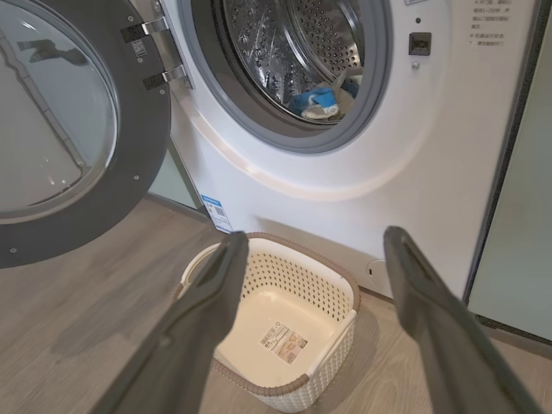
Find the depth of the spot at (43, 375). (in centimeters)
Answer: 70.6cm
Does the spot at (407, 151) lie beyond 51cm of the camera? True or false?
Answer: false
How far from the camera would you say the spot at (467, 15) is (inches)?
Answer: 9.9in
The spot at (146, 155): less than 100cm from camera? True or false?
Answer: true
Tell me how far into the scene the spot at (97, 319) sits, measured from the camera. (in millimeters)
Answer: 777mm
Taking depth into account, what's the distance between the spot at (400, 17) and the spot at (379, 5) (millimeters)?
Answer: 24mm
